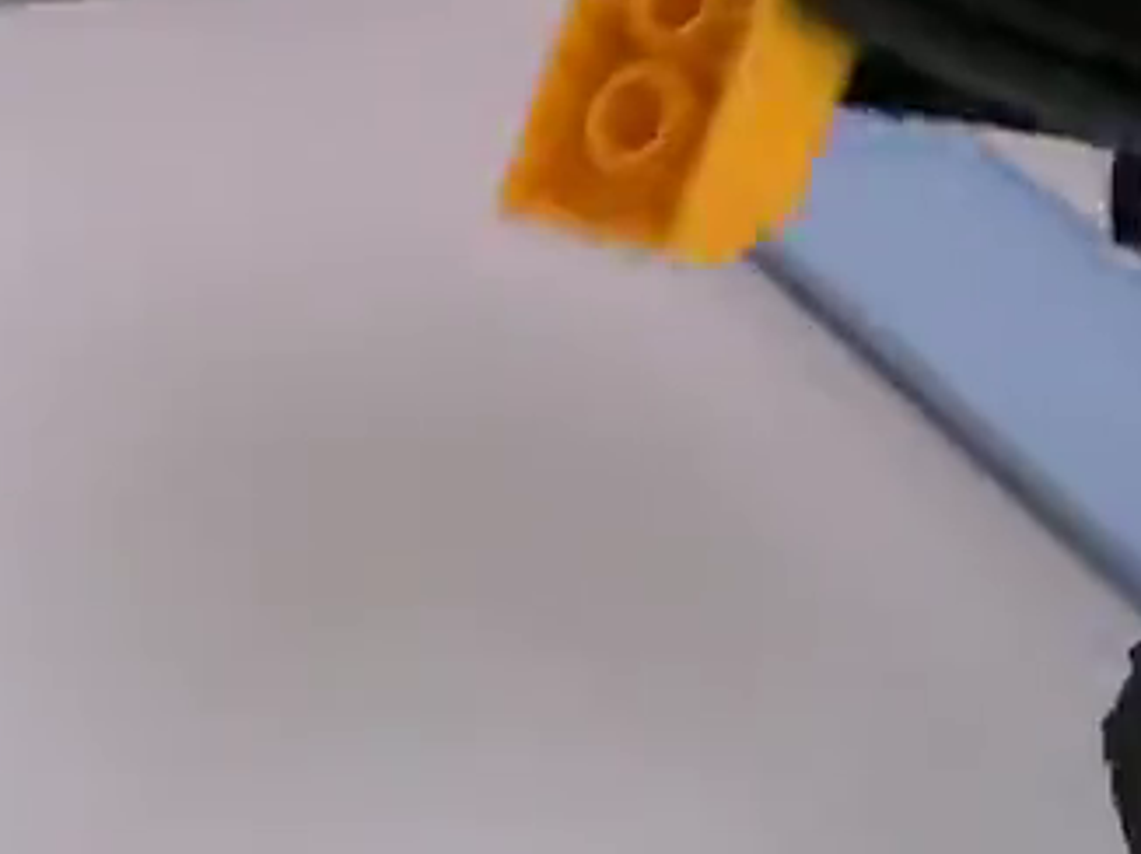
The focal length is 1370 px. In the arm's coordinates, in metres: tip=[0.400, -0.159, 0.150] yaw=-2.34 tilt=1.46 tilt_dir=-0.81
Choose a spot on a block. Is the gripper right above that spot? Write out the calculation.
Block: pixel (673, 22)
Where the gripper would land: below the image
Offset right in the image ≈ 0.020 m
Offset up in the image ≈ 0.092 m
Image right, in the arm's axes = (cos(yaw), sin(yaw)) = (cos(-2.34), sin(-2.34)) = (-0.696, -0.718)
Image up, in the arm's axes = (-sin(yaw), cos(yaw)) = (0.718, -0.696)
Move = offset right × image right + offset up × image up = 0.020 × (-0.696, -0.718) + 0.092 × (0.718, -0.696) = (0.052, -0.078) m
New position = tip + move = (0.400, -0.159) + (0.052, -0.078) = (0.452, -0.237) m
Distance to move = √(0.052² + (-0.078)²) = 0.094 m
Lined up (within 0.02 m)? 0.094 ≥ 0.02, so no
